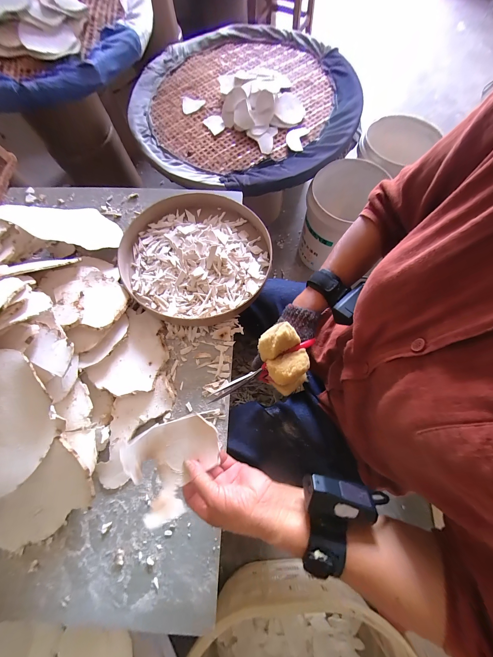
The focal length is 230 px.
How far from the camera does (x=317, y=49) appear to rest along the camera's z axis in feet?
2.72

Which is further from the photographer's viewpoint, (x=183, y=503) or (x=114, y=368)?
(x=114, y=368)

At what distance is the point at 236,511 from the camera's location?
24.3cm

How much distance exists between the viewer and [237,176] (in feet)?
2.49

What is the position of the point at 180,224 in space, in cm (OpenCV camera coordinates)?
(-14.8, -23.5, 51.2)

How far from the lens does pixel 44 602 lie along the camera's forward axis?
0.33 metres

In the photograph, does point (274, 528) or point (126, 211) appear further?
point (126, 211)

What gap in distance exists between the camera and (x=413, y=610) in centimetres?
19.7

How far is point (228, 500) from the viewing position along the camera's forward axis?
24.8 centimetres

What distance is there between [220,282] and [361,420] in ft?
1.10

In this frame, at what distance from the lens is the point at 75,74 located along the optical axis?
2.002 ft

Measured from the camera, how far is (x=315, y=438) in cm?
39.4

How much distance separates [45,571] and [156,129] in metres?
1.21

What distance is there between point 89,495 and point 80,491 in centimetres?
1.3

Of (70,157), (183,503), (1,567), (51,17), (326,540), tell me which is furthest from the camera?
(70,157)

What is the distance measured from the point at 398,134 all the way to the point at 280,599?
1489 millimetres

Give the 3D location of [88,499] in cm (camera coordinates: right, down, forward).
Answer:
(-20.6, 22.3, 29.5)

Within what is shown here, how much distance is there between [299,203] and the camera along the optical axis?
108.6 cm

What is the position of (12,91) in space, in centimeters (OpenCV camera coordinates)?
(-61.3, -62.1, 59.3)

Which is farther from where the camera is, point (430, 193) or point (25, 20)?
point (25, 20)

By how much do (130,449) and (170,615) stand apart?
0.27 m

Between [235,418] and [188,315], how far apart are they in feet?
0.76

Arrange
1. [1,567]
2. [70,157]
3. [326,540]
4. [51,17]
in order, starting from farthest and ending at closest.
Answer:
[70,157]
[51,17]
[1,567]
[326,540]
